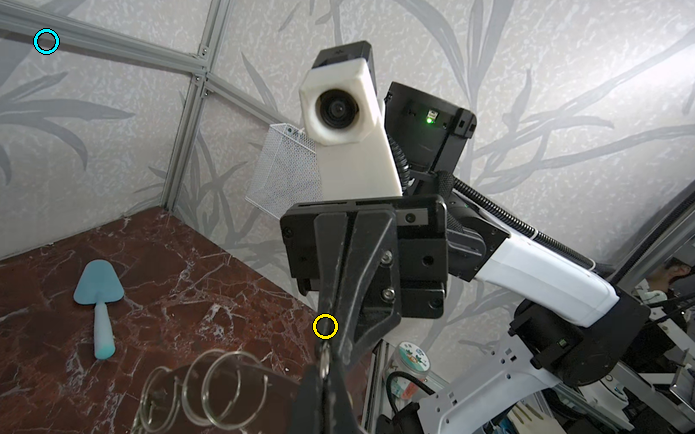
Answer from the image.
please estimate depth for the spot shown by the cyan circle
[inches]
15.6 inches
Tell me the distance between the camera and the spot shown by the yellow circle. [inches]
4.6 inches
